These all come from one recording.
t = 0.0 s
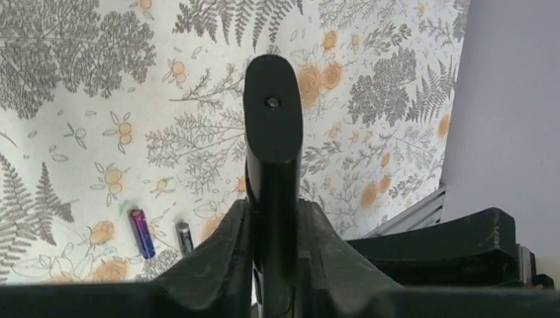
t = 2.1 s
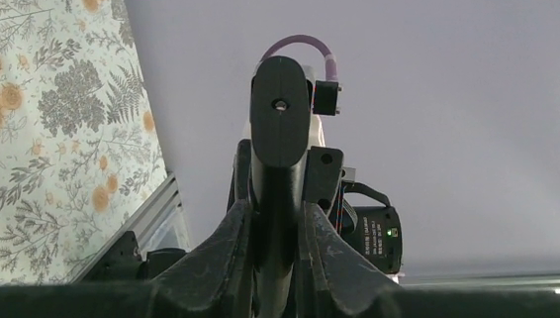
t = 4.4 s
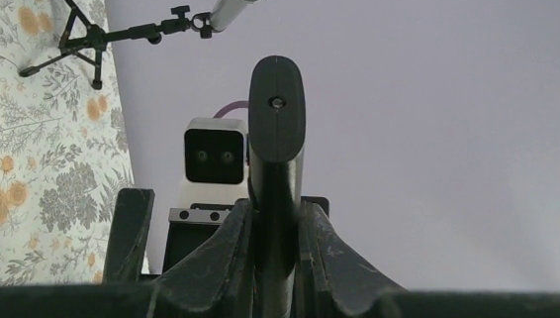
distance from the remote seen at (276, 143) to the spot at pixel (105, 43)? around 62.6 cm
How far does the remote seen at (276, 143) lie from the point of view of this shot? around 10.4 cm
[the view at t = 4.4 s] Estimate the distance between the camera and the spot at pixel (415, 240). around 85.4 cm
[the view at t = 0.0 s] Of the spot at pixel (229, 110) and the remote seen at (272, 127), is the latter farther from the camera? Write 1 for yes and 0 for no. 0
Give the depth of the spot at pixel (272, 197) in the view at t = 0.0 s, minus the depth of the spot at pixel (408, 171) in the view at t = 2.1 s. -71.8 cm
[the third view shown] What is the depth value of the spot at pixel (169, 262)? around 27.7 cm
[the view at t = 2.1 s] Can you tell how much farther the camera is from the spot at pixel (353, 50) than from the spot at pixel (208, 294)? around 68.9 cm
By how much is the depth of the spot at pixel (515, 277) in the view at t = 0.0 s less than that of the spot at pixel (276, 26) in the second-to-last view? 59.4 cm
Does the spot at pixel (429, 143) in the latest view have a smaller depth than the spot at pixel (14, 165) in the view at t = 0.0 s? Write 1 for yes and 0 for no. 0
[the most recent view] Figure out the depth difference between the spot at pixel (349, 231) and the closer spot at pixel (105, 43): around 21.8 cm
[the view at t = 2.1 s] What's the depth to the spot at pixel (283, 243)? around 12.4 cm
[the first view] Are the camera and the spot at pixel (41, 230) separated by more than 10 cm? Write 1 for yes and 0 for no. 1
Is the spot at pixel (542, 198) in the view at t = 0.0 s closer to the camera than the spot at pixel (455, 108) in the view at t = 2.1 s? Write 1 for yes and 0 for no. 1
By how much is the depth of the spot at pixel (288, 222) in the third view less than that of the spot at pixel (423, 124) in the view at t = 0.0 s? 53.6 cm
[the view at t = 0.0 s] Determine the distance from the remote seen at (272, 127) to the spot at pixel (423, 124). around 59.4 cm
